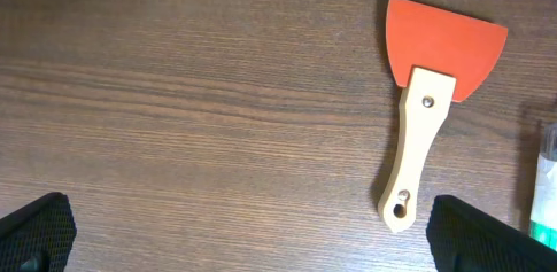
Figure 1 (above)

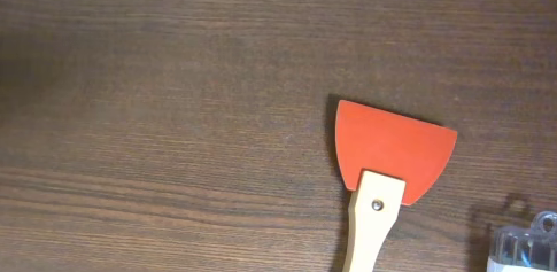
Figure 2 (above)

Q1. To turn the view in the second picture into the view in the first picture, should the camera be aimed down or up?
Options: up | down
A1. down

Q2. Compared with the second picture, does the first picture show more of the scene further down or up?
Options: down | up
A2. down

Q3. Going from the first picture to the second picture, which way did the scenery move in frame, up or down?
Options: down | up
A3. down

